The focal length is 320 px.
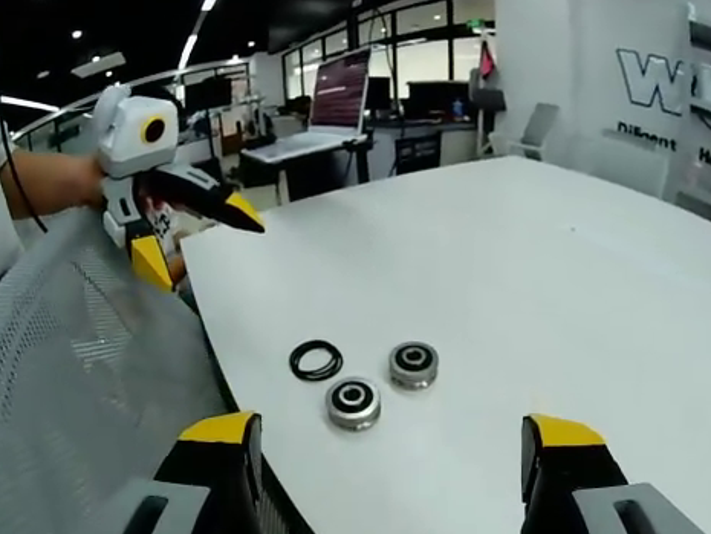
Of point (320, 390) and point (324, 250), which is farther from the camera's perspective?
point (324, 250)

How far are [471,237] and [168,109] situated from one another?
1.491ft

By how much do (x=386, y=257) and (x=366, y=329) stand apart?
153mm

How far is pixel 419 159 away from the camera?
7.495 feet

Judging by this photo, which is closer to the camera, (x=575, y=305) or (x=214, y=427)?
(x=214, y=427)

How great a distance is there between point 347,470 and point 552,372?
7.78 inches

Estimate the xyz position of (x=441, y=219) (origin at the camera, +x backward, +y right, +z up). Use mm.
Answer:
(-566, 154, 86)

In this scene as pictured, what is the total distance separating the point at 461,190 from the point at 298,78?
534.3 centimetres

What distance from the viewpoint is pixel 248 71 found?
4.715m

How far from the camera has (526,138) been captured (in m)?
2.035

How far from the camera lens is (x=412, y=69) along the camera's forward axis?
3594 mm

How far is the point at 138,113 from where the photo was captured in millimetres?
208

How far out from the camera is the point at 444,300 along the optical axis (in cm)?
35.7

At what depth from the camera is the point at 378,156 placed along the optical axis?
2133 mm

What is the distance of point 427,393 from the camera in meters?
0.249

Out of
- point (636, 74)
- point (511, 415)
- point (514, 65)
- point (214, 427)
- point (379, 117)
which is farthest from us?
point (379, 117)

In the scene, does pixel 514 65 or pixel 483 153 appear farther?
pixel 483 153

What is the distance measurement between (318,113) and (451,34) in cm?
322.7

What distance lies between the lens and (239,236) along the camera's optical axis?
0.563 m

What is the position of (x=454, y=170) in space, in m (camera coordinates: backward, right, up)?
(-0.901, 0.292, 0.287)

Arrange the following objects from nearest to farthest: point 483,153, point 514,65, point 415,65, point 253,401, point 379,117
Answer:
1. point 253,401
2. point 514,65
3. point 483,153
4. point 379,117
5. point 415,65

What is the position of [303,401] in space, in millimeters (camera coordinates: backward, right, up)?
(-252, -45, -112)

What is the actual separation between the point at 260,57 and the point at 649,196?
19.242 feet
